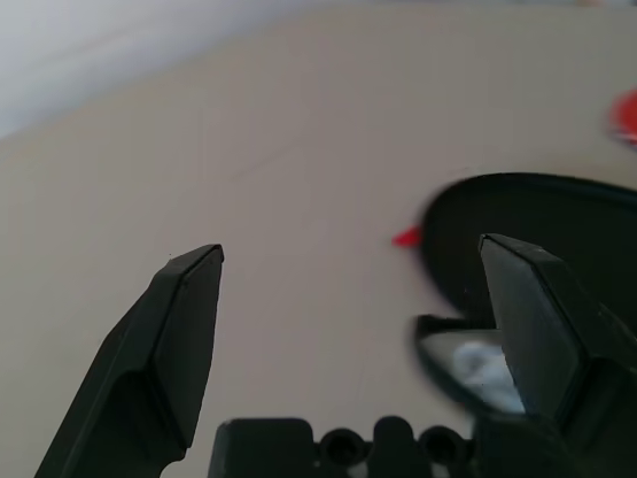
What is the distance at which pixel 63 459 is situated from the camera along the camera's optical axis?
0.064 metres

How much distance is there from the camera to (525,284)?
10.1cm

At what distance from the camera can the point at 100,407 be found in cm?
7.1

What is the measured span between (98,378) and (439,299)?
295 millimetres

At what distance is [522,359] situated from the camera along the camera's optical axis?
0.100 m

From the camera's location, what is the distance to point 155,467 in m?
0.089

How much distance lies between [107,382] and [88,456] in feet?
0.040

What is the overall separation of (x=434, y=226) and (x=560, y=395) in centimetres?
32.7

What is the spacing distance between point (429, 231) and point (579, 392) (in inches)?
12.84

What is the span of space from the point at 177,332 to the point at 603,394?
81 mm

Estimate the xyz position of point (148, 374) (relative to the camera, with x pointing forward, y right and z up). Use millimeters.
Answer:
(81, -30, -24)

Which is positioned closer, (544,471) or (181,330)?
(544,471)

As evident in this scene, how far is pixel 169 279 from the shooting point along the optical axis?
0.102 m

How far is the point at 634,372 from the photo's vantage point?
73 millimetres

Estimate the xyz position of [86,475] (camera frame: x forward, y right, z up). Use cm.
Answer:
(6.6, -3.4, -3.5)

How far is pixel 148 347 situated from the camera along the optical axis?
0.084 metres

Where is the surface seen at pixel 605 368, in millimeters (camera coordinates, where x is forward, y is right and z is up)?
(77, 49, -22)

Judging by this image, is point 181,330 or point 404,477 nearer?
point 404,477

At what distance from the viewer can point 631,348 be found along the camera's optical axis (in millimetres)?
77
